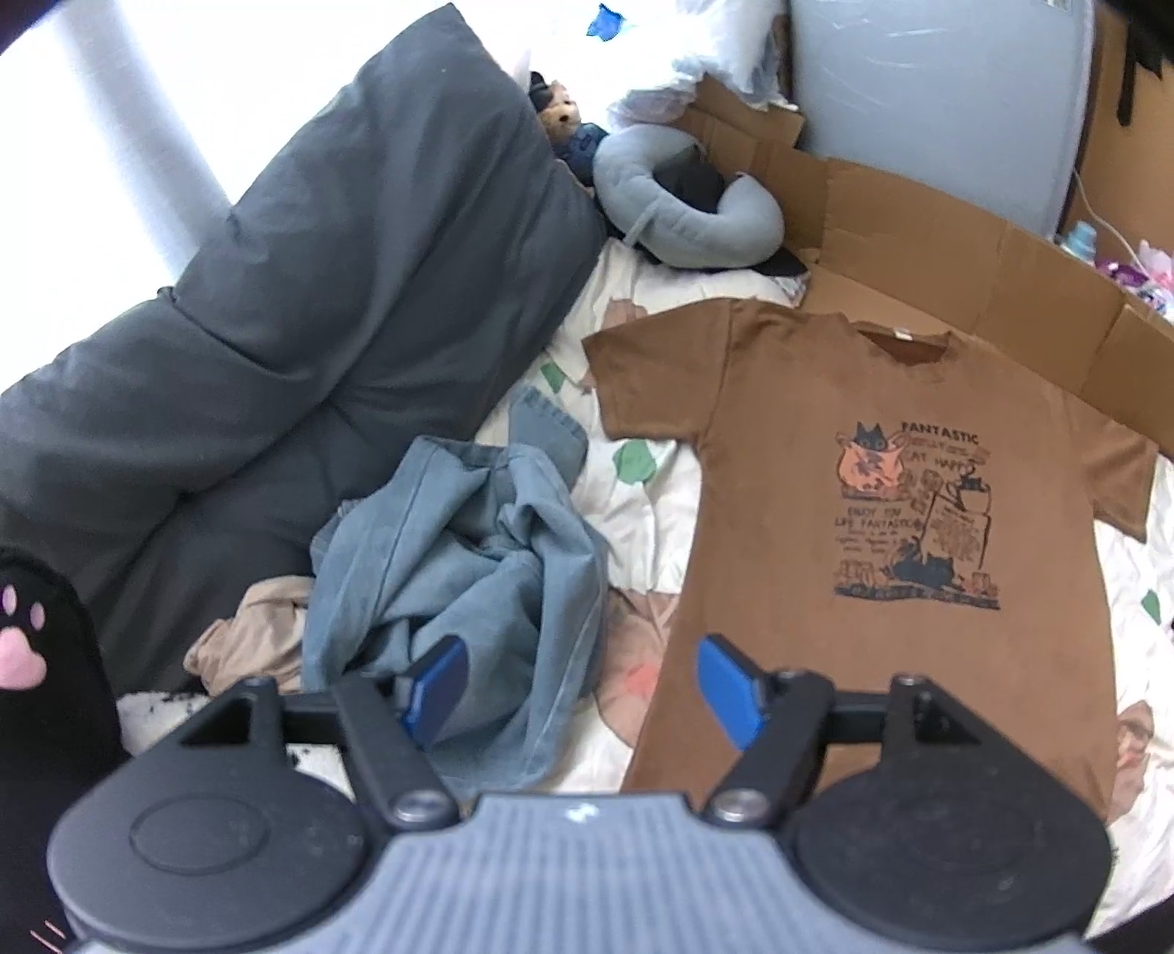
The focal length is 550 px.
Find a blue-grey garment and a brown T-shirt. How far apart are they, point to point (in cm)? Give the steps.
Blue-grey garment: at (475, 544), depth: about 53.1 cm
Brown T-shirt: at (902, 501), depth: about 54.4 cm
Offset across the image: about 47.3 cm
Depth offset = 54.4 - 53.1 = 1.3 cm
Distance = sqrt(offset across the image^2 + depth offset^2) = sqrt(47.3^2 + 1.3^2) = 47.3 cm
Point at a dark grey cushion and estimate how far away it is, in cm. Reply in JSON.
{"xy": [405, 256], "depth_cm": 51.1}
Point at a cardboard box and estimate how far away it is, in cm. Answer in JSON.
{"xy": [902, 253], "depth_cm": 70.3}
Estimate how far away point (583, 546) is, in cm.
47.0
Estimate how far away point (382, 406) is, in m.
0.573
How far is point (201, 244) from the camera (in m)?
0.404
